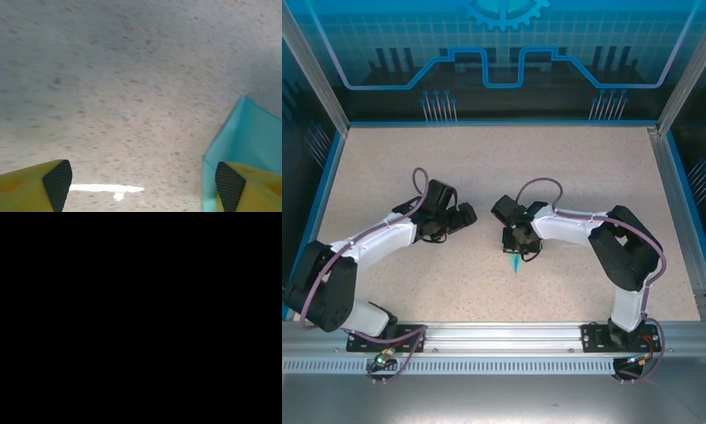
Operator: Say whether the plane seen at (242, 146) is less than 370 mm from the pincer tips. True or false?
Robot: True.
